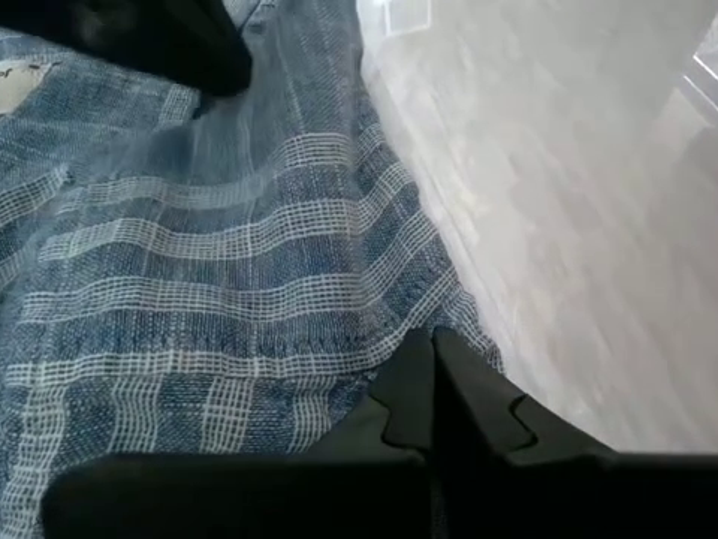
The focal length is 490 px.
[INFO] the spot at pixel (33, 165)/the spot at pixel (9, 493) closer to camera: the spot at pixel (9, 493)
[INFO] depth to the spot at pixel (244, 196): 0.136 meters
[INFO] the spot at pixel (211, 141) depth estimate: 0.150 meters
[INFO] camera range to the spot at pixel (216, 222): 0.134 meters
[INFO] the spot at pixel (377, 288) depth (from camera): 0.120 meters
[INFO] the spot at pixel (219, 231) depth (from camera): 0.132 meters
